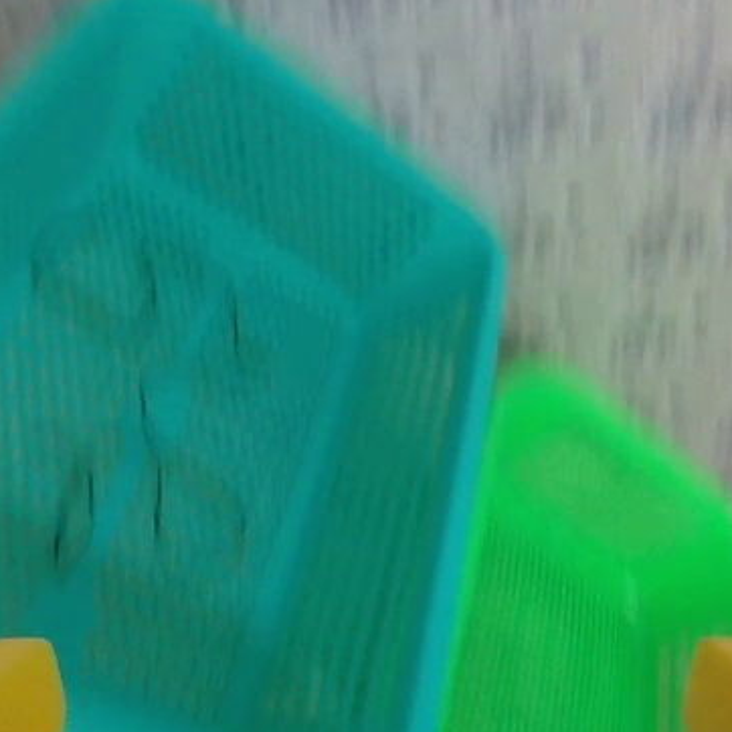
### Is the teal basket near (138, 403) to the gripper's left or to its right?
left

### For this image, determine the depth of the teal basket. I need it in cm. Number only.
40.9

